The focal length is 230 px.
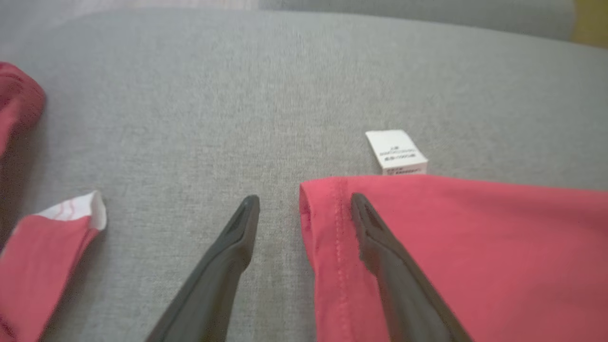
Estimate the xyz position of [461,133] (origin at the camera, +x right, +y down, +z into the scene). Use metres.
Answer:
(0.107, -0.032, 0.154)

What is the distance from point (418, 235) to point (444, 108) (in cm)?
10.4

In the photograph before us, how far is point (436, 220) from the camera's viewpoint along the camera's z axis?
0.385 feet

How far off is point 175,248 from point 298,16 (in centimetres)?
21.8

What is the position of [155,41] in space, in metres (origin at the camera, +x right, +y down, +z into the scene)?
(-0.123, -0.116, 0.186)

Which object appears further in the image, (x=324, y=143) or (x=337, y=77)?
(x=337, y=77)

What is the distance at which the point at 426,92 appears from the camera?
0.17 meters

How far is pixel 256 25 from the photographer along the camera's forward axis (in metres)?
0.20

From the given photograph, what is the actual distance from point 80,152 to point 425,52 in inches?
10.40

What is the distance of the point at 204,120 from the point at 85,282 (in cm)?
10.6

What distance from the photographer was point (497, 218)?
0.12m

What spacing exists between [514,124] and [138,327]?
0.847ft

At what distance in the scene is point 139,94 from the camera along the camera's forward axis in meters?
0.16

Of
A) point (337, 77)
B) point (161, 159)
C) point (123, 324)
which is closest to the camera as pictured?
point (123, 324)

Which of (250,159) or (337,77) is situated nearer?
(250,159)

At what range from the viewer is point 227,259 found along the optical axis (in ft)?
0.23

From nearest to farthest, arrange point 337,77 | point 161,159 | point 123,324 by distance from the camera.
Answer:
point 123,324
point 161,159
point 337,77

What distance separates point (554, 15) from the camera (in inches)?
14.11

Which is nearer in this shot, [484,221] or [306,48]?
[484,221]

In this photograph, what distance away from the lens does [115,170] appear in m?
0.13

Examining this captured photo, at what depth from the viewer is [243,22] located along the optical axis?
8.02 inches

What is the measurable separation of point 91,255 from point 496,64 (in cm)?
31.9

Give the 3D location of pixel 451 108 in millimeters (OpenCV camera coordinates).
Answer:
(106, -52, 164)
